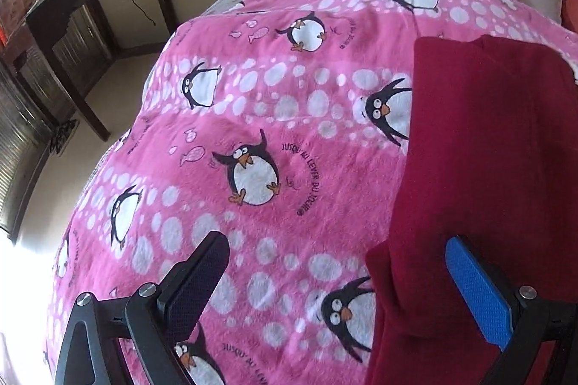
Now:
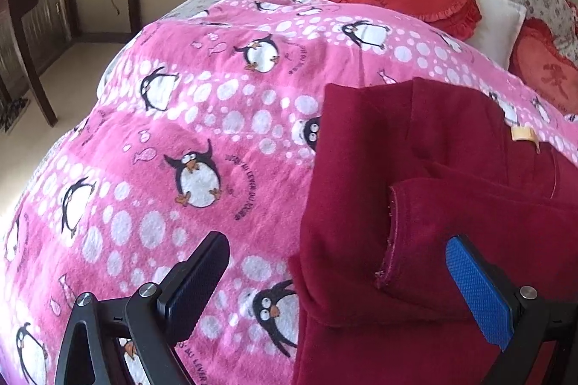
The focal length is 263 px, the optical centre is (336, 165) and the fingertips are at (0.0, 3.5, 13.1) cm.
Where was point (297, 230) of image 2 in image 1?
[370, 219]
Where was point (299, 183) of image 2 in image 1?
[367, 167]
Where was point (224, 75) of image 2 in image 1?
[270, 59]
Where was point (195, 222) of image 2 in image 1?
[253, 222]
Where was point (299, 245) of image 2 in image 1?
[373, 237]
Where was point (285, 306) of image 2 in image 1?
[358, 307]
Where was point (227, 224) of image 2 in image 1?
[289, 220]
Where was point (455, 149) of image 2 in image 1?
[535, 113]
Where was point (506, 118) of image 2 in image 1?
[575, 77]
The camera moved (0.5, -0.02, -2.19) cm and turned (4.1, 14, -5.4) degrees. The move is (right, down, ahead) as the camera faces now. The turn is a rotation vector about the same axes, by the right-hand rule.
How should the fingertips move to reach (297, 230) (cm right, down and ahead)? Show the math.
In image 1: (370, 219)
Lens distortion: small
Corrected for the turn = (370, 219) rotated by (-4.1, -14, 5.4) degrees = (299, 239)
Disparity in y = 239 - 230 = 9 px, too small to triangulate
Depth by eye ≈ 17.8 cm
Right of the camera = (x - centre x) · depth / focal length = (297 - 336) · 17.8 / 263 = -2.6 cm
Down from the camera = (y - centre y) · depth / focal length = (230 - 165) · 17.8 / 263 = 4.4 cm
Offset = (right, down, depth) - fingertips = (-2.6, 4.4, 17.8) - (0.0, 3.5, 13.1) = (-2.6, 0.9, 4.7) cm
If I closed now, would that point be between the fingertips? no
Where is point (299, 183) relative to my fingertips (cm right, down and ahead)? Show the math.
In image 1: (367, 167)
Lens distortion: small
Corrected for the turn = (367, 167) rotated by (-4.1, -14, 5.4) degrees = (301, 186)
Disparity in y = 186 - 183 = 3 px, too small to triangulate
Depth by eye ≈ 19.6 cm
Right of the camera = (x - centre x) · depth / focal length = (299 - 336) · 19.6 / 263 = -2.8 cm
Down from the camera = (y - centre y) · depth / focal length = (183 - 165) · 19.6 / 263 = 1.3 cm
Offset = (right, down, depth) - fingertips = (-2.8, 1.3, 19.6) - (0.0, 3.5, 13.1) = (-2.8, -2.2, 6.5) cm
If I closed now, would that point be between the fingertips? no
